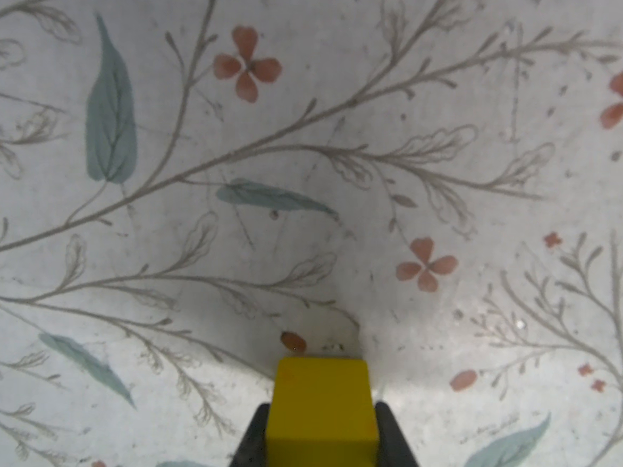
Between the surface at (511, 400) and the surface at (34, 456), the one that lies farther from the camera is the surface at (34, 456).
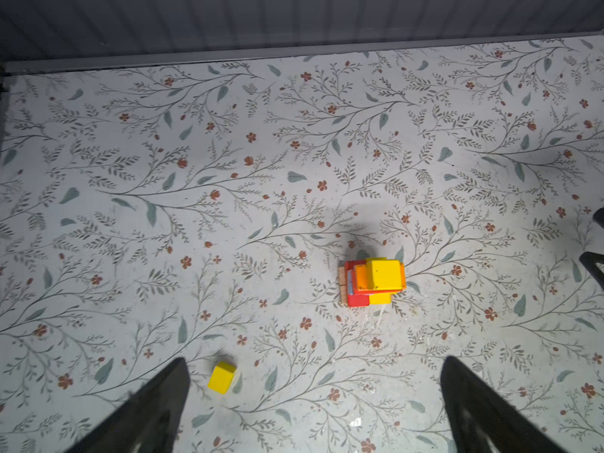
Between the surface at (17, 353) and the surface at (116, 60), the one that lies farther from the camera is the surface at (116, 60).
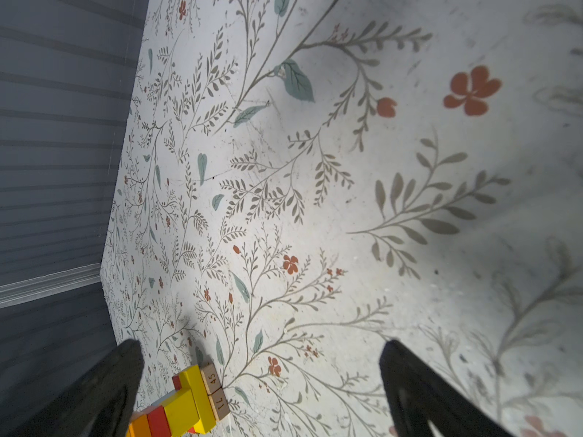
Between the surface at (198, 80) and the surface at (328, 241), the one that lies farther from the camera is the surface at (198, 80).
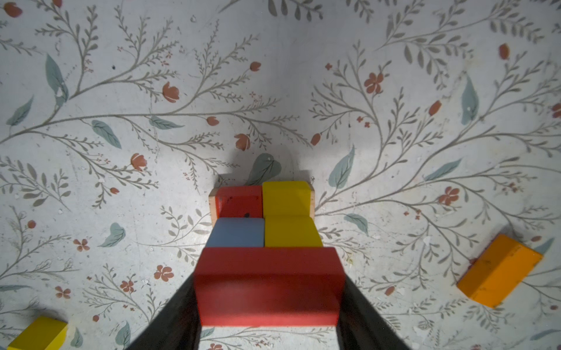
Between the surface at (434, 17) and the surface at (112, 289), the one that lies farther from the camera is the surface at (112, 289).
